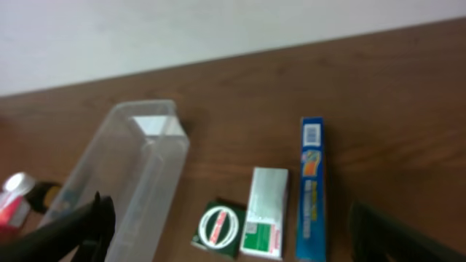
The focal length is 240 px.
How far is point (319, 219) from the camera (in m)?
0.225
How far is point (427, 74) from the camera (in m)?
0.421
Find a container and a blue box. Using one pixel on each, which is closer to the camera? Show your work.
Container: at (128, 167), depth: about 45.5 cm
Blue box: at (311, 243), depth: about 21.5 cm
Depths: 21.5 < 45.5
Answer: blue box
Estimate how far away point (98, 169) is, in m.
0.391
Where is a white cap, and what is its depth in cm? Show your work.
Position in the image: (20, 183)
Edge pixels: (17, 193), (21, 173)
Apparent span = sqrt((21 - 17)^2 + (193 - 173)^2) = 20 px
Actual span: about 3.0 cm
Depth = focal length * actual span / apparent span = 240 * 3.0 / 20 = 36.0 cm
